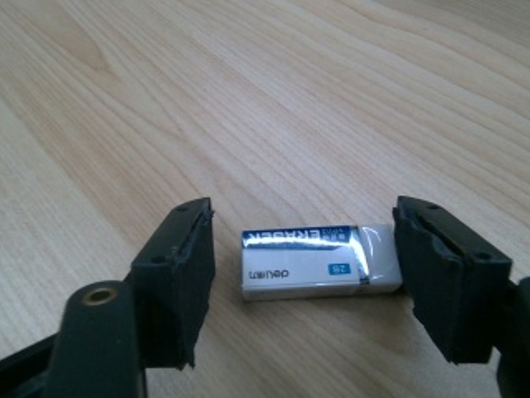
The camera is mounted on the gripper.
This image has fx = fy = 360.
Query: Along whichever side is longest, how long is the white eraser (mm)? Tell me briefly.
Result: In real life, the white eraser is about 40mm long.
